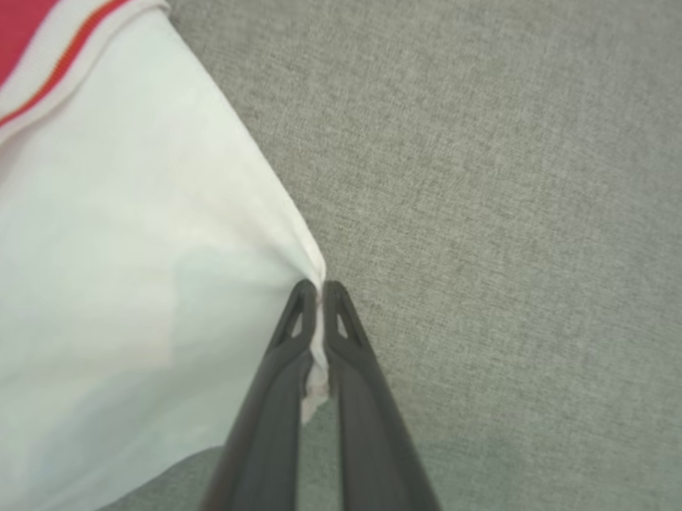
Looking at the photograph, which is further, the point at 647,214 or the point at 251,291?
the point at 647,214

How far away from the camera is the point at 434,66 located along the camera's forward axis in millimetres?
129

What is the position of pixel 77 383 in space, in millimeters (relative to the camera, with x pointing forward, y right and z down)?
(93, -75, 36)

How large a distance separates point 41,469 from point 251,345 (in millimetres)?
69

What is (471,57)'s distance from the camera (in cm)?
13.3

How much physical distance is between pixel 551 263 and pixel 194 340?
0.124m

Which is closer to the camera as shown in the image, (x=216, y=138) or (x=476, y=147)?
(x=216, y=138)

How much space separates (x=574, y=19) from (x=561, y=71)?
0.082 ft

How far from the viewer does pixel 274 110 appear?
0.114 metres

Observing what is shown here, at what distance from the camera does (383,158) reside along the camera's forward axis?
12.1 cm

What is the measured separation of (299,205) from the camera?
0.114m

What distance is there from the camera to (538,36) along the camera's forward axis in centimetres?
14.1

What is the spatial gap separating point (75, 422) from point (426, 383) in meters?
0.107

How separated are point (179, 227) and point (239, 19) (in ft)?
0.235

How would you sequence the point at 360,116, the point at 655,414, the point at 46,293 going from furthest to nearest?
the point at 655,414 → the point at 360,116 → the point at 46,293

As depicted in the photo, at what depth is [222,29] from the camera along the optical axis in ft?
0.366

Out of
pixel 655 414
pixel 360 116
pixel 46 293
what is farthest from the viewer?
pixel 655 414

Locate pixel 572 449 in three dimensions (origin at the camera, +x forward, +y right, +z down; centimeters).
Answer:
(13.4, 8.3, 7.0)

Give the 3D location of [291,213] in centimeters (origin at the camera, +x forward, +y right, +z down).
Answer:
(10.6, -1.5, -1.2)

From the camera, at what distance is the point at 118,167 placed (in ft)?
0.319

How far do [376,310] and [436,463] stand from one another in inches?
2.16

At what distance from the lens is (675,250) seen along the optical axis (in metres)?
0.151
